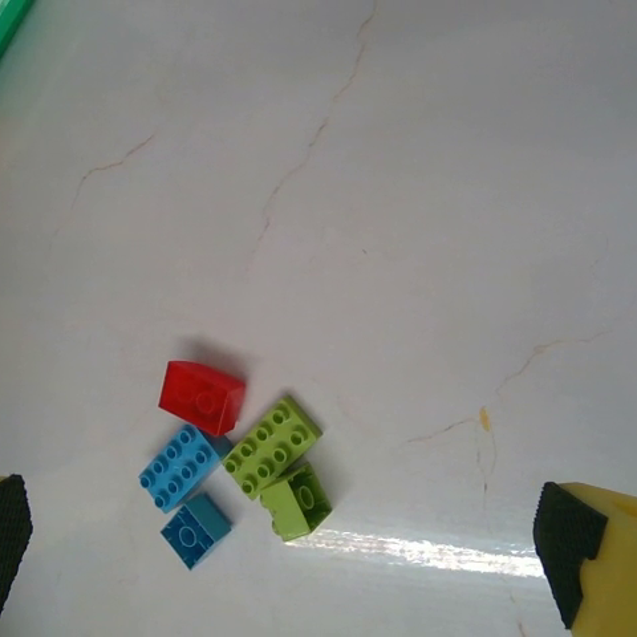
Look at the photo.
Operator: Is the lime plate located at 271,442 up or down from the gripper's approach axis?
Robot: down
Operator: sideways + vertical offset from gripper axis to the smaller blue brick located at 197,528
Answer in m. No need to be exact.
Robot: 0.05 m to the left, 0.19 m down
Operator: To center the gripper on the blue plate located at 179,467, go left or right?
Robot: left
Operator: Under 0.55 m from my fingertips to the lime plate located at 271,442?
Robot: yes
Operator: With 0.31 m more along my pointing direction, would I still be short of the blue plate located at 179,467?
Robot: no
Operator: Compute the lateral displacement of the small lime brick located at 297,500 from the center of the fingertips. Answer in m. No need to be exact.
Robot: 0.01 m to the right
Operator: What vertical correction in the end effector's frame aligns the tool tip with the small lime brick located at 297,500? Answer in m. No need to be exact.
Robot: 0.15 m down
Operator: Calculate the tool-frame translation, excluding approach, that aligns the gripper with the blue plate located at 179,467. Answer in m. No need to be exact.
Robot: 0.06 m to the left, 0.16 m down
